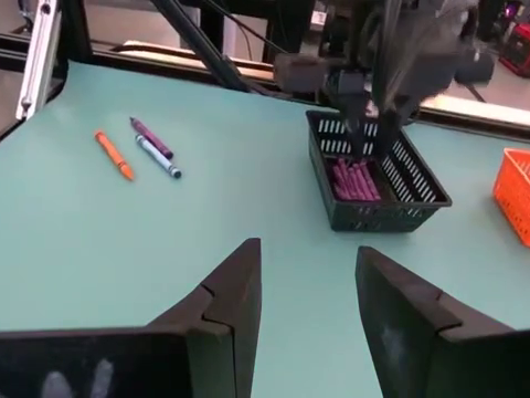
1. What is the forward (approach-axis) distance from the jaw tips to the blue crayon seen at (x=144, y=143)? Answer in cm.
I'd say 29.0 cm.
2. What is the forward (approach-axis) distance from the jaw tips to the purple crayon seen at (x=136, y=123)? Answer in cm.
I'd say 32.1 cm.
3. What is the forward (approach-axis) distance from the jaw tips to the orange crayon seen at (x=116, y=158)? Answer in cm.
I'd say 25.6 cm.
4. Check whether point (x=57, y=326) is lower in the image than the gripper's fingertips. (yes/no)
Yes.
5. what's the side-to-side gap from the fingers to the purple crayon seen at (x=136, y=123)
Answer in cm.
Looks like 17.7 cm left.
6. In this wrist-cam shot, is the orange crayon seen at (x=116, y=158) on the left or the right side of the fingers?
Left, I think.
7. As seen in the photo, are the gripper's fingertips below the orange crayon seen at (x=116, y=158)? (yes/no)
Yes.
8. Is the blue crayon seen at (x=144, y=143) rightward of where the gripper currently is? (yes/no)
No
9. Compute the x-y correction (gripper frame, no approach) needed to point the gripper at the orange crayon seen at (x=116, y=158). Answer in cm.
Move 17.7 cm left and 3.2 cm down.
